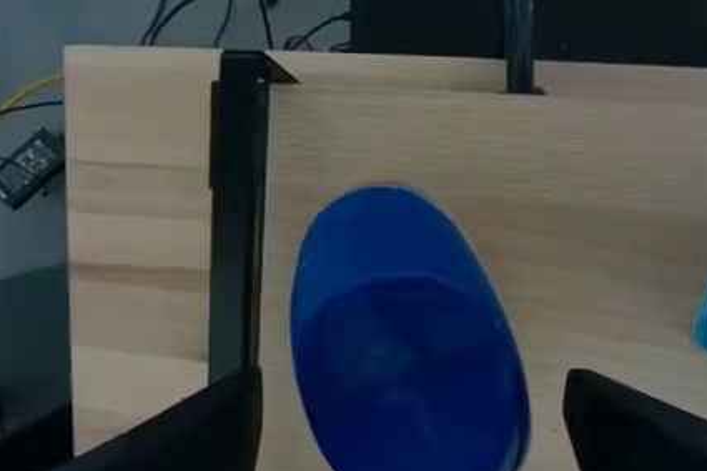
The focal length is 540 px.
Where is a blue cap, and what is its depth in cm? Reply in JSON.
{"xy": [405, 366], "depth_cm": 9.2}
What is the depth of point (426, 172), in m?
0.171
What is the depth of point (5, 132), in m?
1.191
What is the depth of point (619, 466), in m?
0.089
